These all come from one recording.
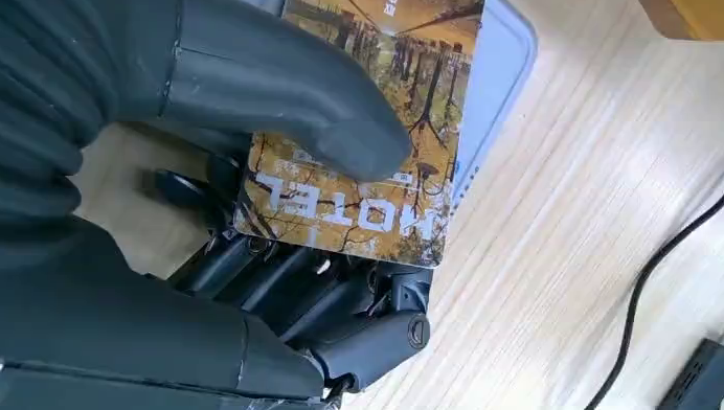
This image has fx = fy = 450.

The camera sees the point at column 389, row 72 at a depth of 5.2 inches.
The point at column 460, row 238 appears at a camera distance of 8.9 inches.
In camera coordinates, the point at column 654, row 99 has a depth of 9.7 inches.
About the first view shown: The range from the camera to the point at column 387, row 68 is 5.2 inches.
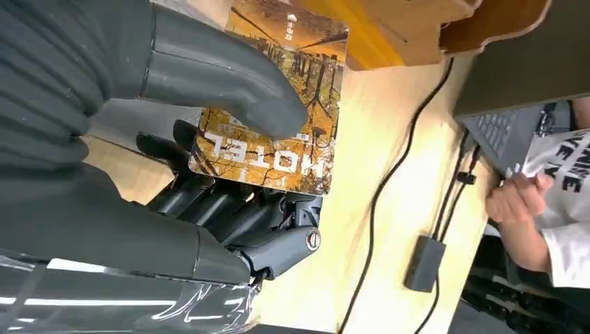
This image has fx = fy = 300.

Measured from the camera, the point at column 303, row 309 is 12.2 inches away.
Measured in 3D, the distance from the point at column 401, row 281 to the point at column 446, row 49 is 12.1 inches.
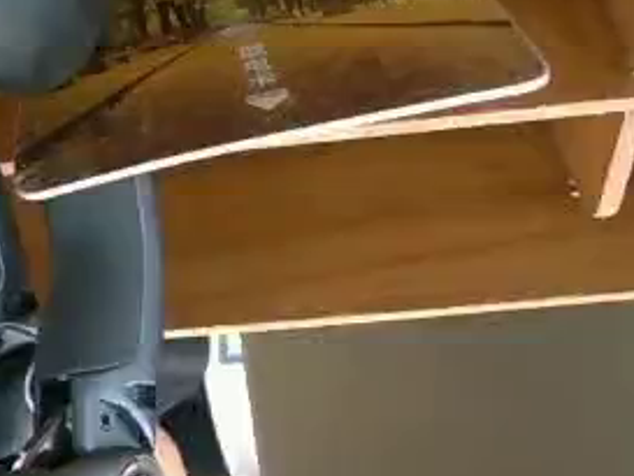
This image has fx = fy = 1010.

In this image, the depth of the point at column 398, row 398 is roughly 12.1 inches.
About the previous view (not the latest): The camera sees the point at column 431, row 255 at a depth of 16.3 inches.
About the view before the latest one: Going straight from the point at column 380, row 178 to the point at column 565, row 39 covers 8.8 inches.
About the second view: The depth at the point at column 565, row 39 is 11.5 inches.
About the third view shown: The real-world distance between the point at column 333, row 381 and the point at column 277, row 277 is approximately 6.0 inches.
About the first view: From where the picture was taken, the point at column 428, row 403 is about 9.8 inches away.
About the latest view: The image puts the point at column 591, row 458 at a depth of 11.7 inches.
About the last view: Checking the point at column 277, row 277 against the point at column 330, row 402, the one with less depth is the point at column 277, row 277.
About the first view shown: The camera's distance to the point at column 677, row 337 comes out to 12.5 inches.
